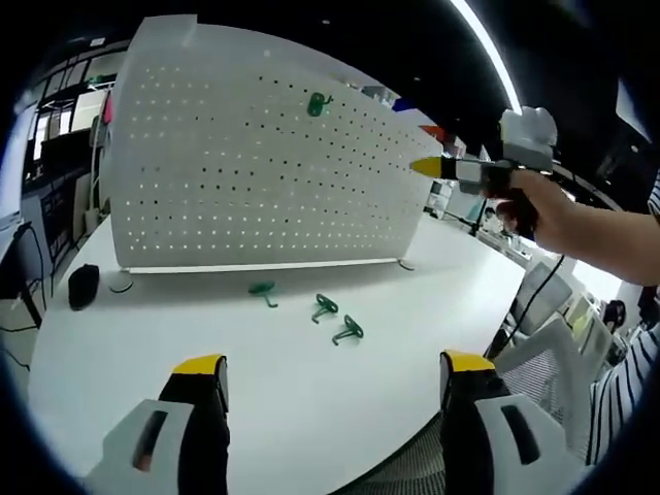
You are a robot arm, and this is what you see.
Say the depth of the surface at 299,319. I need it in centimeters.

31.6 centimeters

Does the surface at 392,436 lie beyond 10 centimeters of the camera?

Yes

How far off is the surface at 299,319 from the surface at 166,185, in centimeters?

28.9 centimeters

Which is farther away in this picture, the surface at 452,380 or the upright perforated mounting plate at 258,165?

The upright perforated mounting plate at 258,165

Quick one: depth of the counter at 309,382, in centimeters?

22.1 centimeters

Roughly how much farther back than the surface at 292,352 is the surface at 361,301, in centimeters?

14.4 centimeters

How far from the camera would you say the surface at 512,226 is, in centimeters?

19.6 centimeters

